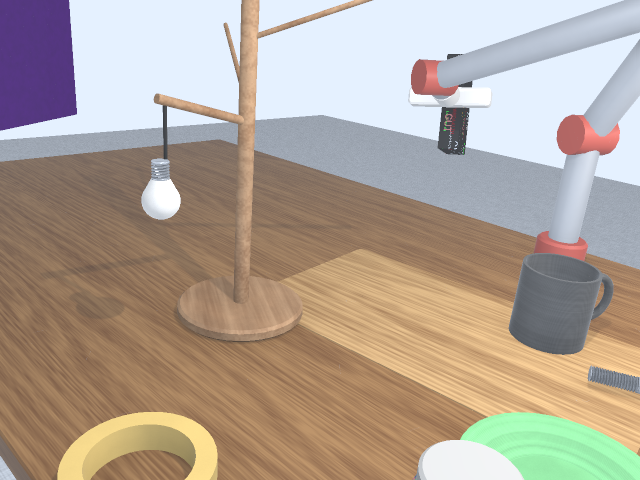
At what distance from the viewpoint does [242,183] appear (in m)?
0.604

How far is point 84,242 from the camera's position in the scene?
2.709 ft

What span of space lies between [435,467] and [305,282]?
0.458 meters

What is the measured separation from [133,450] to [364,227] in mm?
607

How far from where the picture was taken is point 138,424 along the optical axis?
43.9cm

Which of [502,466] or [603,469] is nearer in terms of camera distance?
[502,466]

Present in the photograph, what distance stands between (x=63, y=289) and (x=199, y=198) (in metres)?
0.408

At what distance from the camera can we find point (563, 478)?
446 millimetres

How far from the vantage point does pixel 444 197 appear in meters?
3.807

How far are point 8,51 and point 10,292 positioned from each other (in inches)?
187.22

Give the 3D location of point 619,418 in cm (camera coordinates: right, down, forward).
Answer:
(27.4, 16.4, 53.0)

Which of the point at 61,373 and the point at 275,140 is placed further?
the point at 275,140

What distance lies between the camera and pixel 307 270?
0.790 meters

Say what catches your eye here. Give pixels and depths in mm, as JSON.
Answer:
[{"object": "bolt", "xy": [614, 379], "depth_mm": 558}]

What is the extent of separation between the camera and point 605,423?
522 millimetres

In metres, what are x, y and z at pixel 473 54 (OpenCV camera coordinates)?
(0.236, -0.285, 0.889)

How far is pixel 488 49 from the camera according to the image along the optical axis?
0.868 metres

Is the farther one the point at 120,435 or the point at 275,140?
the point at 275,140
